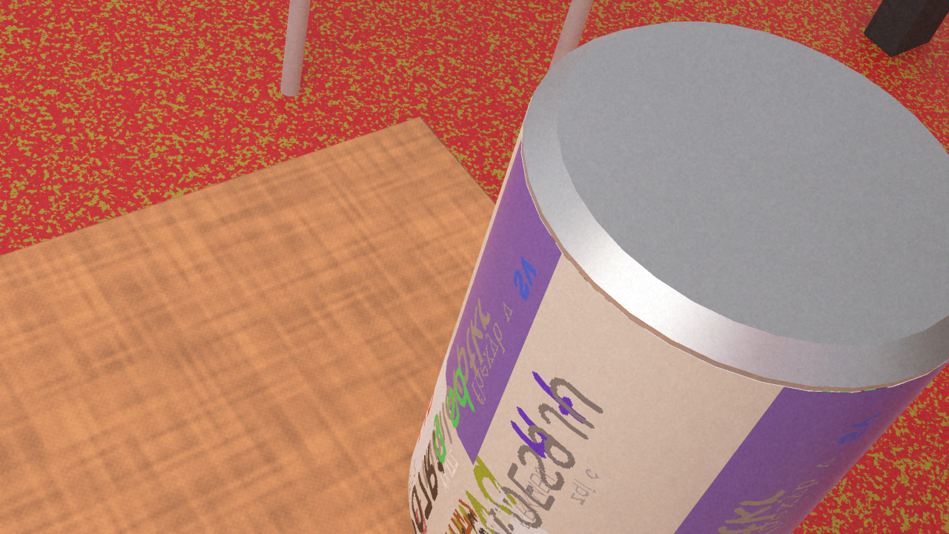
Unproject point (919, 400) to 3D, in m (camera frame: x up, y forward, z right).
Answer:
(-0.185, 1.562, 0.618)

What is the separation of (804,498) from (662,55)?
0.241 feet

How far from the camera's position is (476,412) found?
19.1cm

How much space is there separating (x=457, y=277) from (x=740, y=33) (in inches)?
4.63

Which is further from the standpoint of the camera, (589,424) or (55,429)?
(55,429)

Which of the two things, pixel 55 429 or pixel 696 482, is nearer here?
pixel 696 482

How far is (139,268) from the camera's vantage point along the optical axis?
267 mm

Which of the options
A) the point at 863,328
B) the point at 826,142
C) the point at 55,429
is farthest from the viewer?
the point at 55,429

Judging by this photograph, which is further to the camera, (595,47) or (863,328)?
(595,47)

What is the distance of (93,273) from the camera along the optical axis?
263 millimetres

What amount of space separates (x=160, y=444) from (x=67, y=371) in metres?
0.027

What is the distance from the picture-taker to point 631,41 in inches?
7.07

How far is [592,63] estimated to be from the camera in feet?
0.571

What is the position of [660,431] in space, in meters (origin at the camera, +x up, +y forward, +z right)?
(-0.023, 0.160, 0.026)

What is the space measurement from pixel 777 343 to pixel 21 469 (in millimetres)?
159

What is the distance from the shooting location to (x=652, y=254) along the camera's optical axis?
15.0cm

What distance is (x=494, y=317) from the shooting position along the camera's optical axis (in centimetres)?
17.8

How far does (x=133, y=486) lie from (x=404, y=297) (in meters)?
0.080

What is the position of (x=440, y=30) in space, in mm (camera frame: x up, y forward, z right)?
(391, 1861, -57)

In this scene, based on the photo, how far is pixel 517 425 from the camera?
0.180 meters

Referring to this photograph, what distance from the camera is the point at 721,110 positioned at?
173 mm

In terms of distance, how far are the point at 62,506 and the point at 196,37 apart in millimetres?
1587

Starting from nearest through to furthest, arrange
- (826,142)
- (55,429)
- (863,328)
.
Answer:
(863,328) → (826,142) → (55,429)
